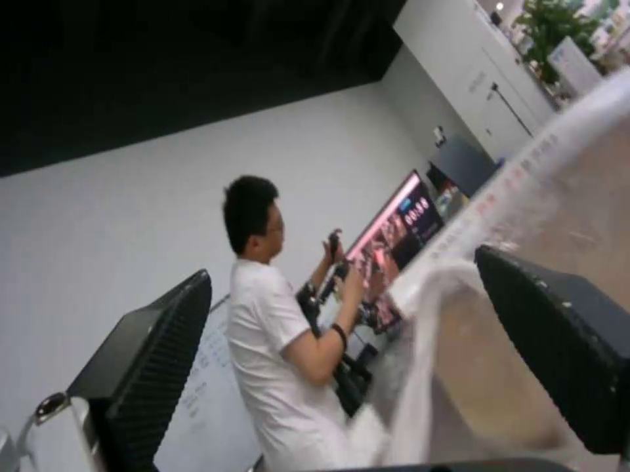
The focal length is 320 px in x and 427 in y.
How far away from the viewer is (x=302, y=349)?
3.165ft

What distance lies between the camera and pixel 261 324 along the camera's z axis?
3.280ft

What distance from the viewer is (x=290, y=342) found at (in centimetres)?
96.4
